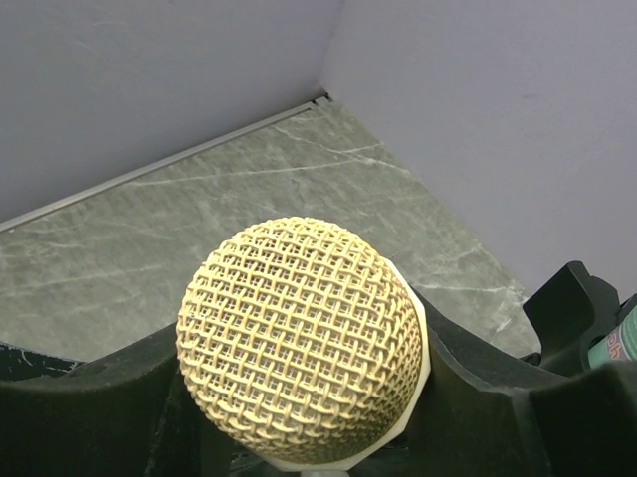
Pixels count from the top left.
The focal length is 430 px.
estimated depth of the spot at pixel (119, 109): 53 cm.
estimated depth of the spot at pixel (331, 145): 68 cm.
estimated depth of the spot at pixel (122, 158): 59 cm.
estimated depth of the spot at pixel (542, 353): 21 cm.
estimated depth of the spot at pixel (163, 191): 58 cm.
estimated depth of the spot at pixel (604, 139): 44 cm.
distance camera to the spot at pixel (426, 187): 67 cm.
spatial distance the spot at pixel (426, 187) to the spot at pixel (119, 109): 44 cm.
